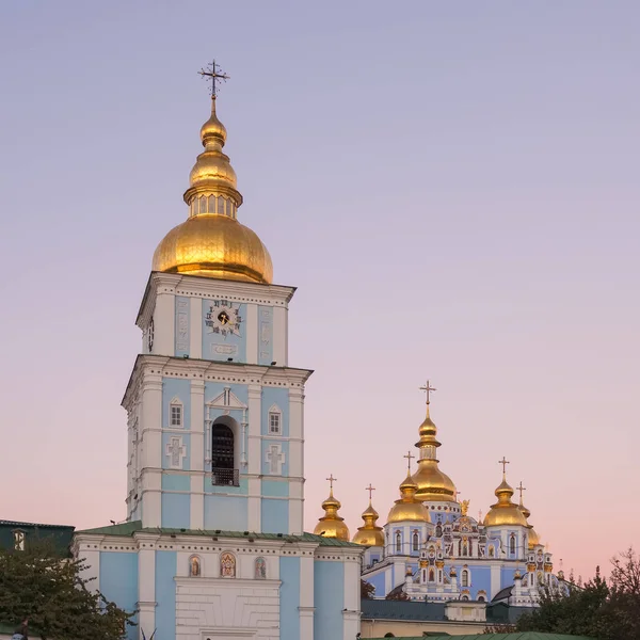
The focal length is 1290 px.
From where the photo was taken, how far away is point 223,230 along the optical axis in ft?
134

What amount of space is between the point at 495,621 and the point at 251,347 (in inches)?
1269

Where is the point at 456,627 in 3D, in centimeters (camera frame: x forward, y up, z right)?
(5791, -1382, 611)

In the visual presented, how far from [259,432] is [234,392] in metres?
1.45

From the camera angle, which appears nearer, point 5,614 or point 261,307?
point 5,614

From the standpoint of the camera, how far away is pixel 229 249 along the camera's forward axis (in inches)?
1596

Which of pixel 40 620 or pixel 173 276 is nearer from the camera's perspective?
pixel 40 620

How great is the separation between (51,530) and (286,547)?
27.1 ft

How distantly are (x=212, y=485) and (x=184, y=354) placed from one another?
404 centimetres

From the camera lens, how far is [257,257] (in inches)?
1617

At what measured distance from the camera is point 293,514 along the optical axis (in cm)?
3859

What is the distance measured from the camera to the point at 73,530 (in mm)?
41719

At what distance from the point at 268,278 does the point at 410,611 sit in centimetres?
2545

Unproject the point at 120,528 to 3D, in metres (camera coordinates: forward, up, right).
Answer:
(37.50, -6.06, -5.81)

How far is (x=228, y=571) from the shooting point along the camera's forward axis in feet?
123

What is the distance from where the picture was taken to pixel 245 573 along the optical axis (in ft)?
124

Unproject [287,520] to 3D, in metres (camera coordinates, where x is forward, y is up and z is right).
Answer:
(38.53, -5.97, -0.97)

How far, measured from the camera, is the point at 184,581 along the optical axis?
36.9 metres

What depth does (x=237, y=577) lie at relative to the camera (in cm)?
3756

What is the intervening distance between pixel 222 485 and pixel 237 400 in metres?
2.62
